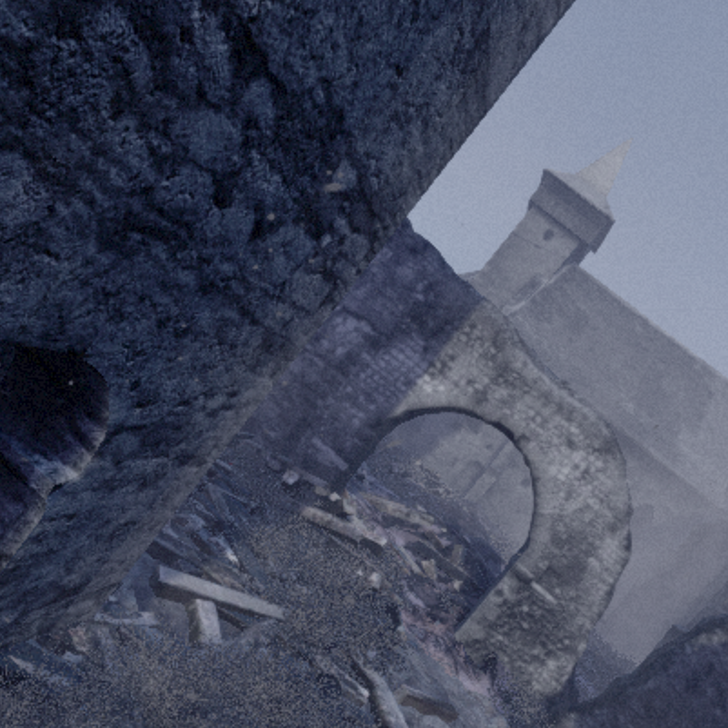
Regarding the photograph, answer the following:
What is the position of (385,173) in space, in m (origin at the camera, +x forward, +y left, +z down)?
(3.10, -0.13, -0.94)

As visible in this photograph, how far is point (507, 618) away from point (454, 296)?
4.86 meters

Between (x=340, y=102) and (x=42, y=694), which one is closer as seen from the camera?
(x=340, y=102)

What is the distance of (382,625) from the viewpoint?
658 cm

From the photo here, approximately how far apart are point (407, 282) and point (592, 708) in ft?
21.5

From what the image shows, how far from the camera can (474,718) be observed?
6239 mm

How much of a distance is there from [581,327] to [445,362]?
21600 millimetres

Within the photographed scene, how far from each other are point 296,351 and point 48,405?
1.38 m

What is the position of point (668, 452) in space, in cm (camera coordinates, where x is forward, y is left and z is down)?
(2463, -1393, 405)

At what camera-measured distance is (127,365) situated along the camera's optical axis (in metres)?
2.41

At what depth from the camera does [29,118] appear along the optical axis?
5.03ft

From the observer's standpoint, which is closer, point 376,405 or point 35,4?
point 35,4

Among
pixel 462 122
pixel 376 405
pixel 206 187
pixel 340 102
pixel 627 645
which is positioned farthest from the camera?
pixel 627 645

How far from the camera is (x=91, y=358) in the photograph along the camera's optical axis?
222 cm

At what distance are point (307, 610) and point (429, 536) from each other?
658 cm

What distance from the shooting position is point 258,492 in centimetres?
801

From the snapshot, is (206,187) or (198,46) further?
(206,187)

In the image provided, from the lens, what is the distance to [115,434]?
2.65 meters

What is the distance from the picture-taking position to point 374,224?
133 inches

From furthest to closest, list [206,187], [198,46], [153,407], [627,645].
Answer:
1. [627,645]
2. [153,407]
3. [206,187]
4. [198,46]

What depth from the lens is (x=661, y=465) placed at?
24449mm

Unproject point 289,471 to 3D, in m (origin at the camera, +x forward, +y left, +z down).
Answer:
(8.32, 1.02, 1.56)

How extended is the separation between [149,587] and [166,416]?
8.21ft
